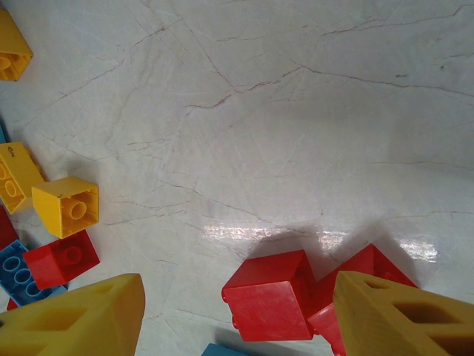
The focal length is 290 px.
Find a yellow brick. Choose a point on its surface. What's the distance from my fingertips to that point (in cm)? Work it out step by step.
Where the fingertips would meet: at (238, 288), depth ~ 9.3 cm
Yellow brick: at (67, 202), depth ~ 19.7 cm
Forward = object depth - fingertip depth = 19.7 - 9.3 = 10.4 cm
Right of the fingertips ~ -11.5 cm
Down from the fingertips ~ -1.9 cm
Distance = sqrt(forward**2 + right**2 + down**2) = sqrt(10.4**2 + (-11.5)**2 + (-1.9)**2) = 15.6 cm
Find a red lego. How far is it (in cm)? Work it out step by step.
Pixel: (56, 262)
Edge pixels: (54, 241), (69, 280)
Size in pixels = sqrt((69 - 54)**2 + (280 - 241)**2) = 42 px
Real size ~ 3.1 cm
Distance from the camera = focal length * real size / size in pixels = 290 * 3.1 / 42 = 21.4 cm
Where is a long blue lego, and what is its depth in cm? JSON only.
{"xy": [17, 282], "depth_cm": 24.9}
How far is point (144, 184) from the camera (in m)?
0.197
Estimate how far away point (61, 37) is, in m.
0.197
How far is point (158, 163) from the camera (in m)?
0.187
